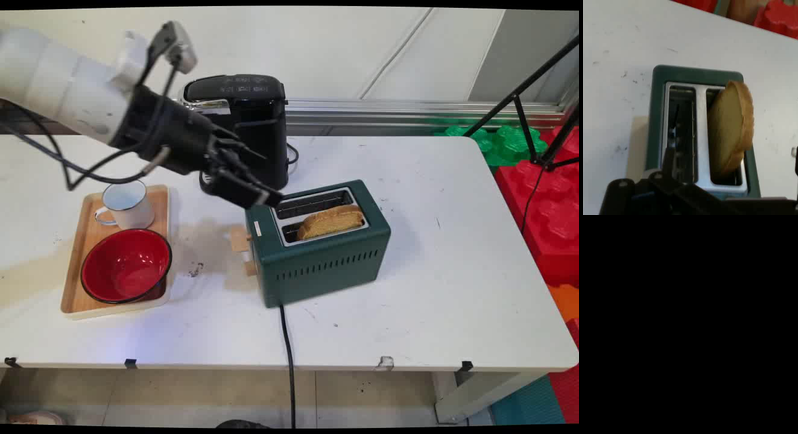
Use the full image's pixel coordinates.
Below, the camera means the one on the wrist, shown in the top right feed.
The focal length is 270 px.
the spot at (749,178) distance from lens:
29 cm.
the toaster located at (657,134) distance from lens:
31 cm.
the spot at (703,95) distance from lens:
34 cm.
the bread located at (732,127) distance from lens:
30 cm.
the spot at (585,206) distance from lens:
40 cm.
